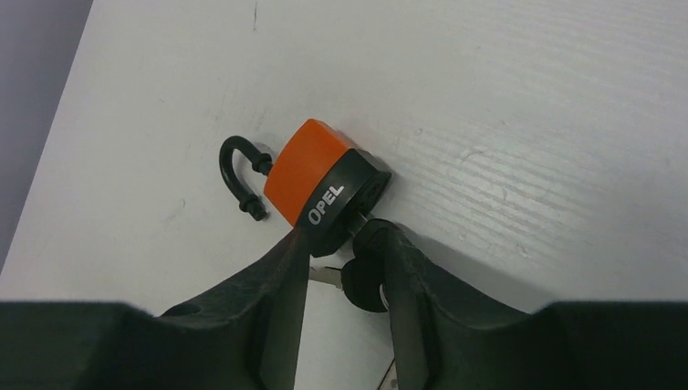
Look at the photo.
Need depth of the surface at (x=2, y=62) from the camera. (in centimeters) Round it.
About 33 cm.
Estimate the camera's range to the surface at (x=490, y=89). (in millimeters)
About 145 mm.
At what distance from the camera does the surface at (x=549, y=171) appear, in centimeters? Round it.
About 13 cm.
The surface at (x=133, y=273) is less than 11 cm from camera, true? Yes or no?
No.
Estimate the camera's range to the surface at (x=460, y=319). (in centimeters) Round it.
About 7 cm.
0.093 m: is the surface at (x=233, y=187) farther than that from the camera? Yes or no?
Yes.
